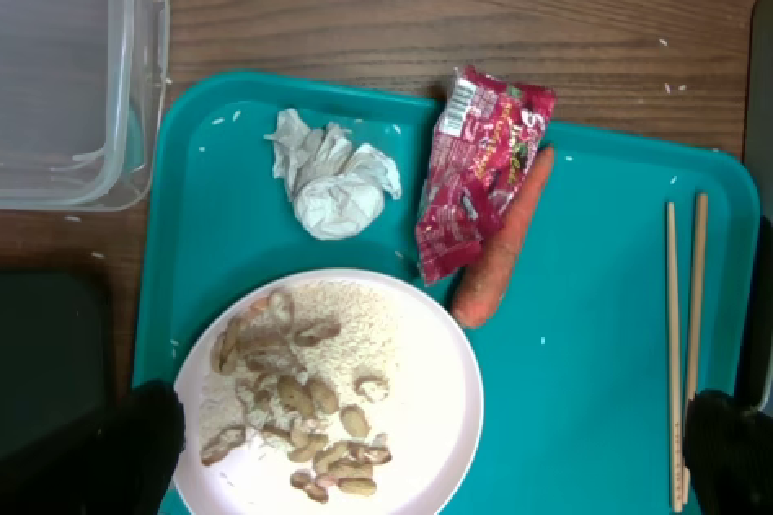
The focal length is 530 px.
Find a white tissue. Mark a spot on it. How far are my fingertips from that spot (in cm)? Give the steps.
Where the fingertips would meet: pixel (429, 410), depth: about 9.5 cm
White tissue: pixel (338, 178), depth: about 29.7 cm
Ahead = object depth - fingertip depth = 29.7 - 9.5 = 20.2 cm
Right of the fingertips: about -5.3 cm
Down from the fingertips: about -5.9 cm
Distance = sqrt(ahead^2 + right^2 + down^2) = sqrt(20.2^2 + (-5.3)^2 + (-5.9)^2) = 21.7 cm
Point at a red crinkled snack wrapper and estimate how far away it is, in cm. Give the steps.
Location: (493, 121)
Edge pixels: (431, 282), (507, 84)
Size in pixels = sqrt((507 - 431)^2 + (282 - 84)^2) = 212 px
True size: about 12.5 cm
Depth = focal length * true size / size in pixels = 530 * 12.5 / 212 = 31.2 cm
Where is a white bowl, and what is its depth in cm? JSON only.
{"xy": [243, 484], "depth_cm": 31.8}
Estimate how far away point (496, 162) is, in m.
0.326
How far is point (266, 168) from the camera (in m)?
0.314
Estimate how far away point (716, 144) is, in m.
0.402
